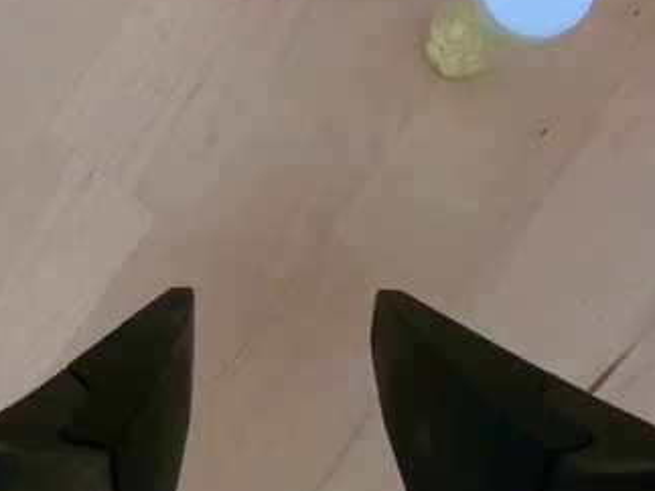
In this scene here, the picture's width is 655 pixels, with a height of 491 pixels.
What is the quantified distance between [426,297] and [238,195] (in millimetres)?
69

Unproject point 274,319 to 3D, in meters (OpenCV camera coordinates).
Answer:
(-0.018, 0.024, 0.215)

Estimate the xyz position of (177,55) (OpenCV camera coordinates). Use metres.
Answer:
(-0.048, -0.061, 0.205)

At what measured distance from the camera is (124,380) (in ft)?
0.23

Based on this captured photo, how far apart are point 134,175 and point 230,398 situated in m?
0.08

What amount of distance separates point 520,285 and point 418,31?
3.45 inches

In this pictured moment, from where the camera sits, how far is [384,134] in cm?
21.5

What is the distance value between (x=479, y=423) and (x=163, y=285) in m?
0.15

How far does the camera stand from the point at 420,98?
21.5cm

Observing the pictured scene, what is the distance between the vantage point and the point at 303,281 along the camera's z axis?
21.5 cm

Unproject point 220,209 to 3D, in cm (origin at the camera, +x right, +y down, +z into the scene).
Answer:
(-3.5, -1.1, 21.0)

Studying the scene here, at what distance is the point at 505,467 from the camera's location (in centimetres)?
6.8

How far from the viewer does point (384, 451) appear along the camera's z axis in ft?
0.73

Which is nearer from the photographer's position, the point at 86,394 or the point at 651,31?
the point at 86,394

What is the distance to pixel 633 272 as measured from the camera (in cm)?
22.7

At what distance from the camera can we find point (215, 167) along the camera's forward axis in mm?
209

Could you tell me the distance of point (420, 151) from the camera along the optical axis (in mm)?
216

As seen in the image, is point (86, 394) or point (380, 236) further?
point (380, 236)

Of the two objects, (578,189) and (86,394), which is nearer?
(86,394)

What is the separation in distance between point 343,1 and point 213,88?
50 mm
